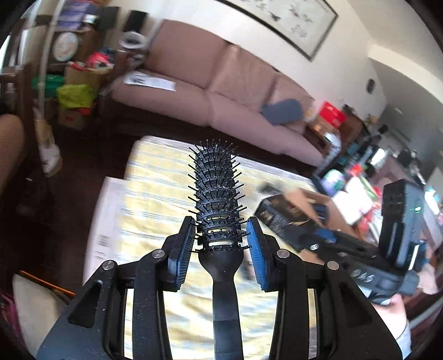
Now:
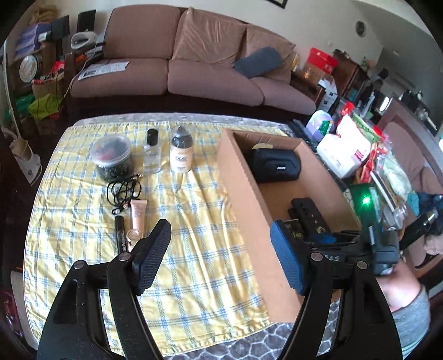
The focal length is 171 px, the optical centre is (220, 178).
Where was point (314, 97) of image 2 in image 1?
[323, 151]
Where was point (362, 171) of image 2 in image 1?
[362, 221]
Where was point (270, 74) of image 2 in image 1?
[290, 124]
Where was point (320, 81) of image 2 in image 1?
[327, 134]
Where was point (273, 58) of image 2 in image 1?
[297, 110]
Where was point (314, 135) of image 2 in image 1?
[329, 190]
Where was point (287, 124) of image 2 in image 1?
[310, 179]
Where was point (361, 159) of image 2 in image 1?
[363, 213]
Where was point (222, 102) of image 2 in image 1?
[252, 146]
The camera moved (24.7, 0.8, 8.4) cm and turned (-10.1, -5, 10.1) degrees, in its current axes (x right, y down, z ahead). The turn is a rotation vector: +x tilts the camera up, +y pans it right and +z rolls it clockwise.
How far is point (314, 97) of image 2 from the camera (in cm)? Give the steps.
Match in image 1: (323, 151)
Lens distortion: too large to triangulate
Estimated depth ≈ 127.2 cm
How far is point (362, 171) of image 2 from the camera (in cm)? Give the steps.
Match in image 1: (362, 221)
Lens distortion: too large to triangulate
Estimated depth ≈ 47.0 cm
